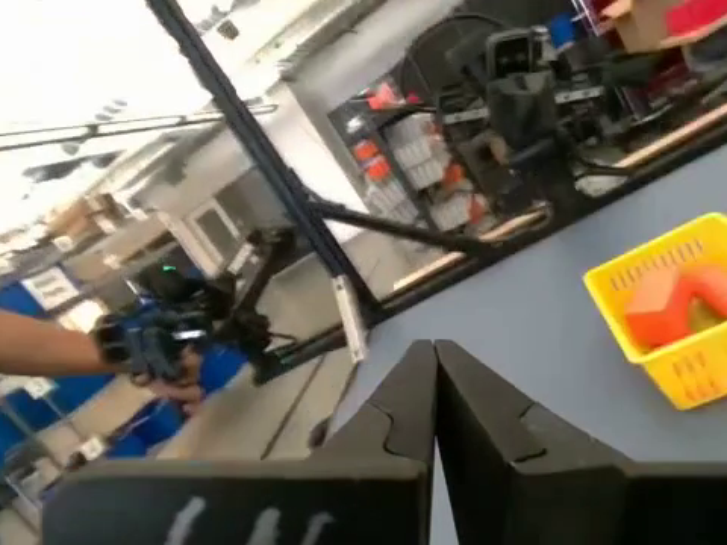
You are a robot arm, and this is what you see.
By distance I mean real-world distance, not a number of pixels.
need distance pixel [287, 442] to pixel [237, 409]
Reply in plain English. They're about 3.3 ft apart.
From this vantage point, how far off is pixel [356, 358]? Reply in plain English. Pixel [356, 358] sits about 2.4 ft away.
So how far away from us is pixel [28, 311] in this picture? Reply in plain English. It's roughly 9.3 ft from the lens.
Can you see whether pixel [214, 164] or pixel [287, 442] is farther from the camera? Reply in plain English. Pixel [214, 164], it's more distant.
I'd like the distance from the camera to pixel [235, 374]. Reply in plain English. The depth is 12.0 ft.
